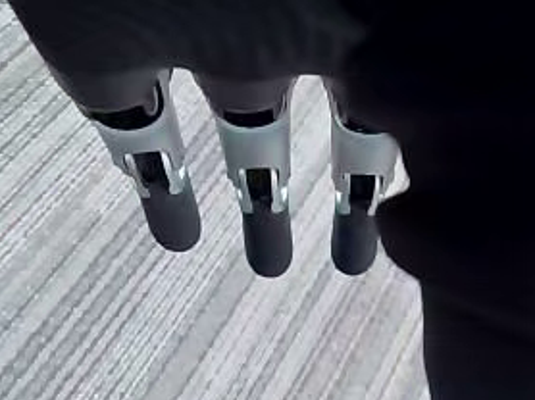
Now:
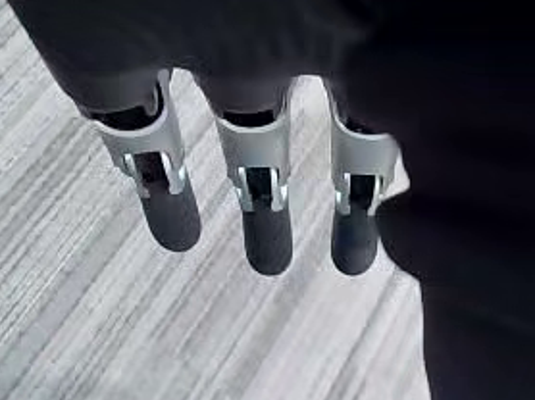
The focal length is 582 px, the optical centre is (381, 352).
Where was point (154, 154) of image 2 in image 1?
on the gripper
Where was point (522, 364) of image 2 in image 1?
on the gripper
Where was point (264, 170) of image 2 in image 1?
on the gripper
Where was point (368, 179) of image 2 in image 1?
on the gripper
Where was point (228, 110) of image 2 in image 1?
on the gripper
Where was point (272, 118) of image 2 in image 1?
on the gripper
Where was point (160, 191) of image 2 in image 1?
on the gripper
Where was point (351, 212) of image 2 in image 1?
on the gripper
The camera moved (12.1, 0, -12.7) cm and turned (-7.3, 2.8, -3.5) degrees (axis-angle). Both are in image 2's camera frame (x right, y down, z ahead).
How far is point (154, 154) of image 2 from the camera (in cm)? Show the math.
In image 1: it moves with the camera, so can't triangulate
Estimated depth ≈ 14.2 cm
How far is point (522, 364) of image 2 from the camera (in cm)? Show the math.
In image 1: it moves with the camera, so can't triangulate
Estimated depth ≈ 6.2 cm
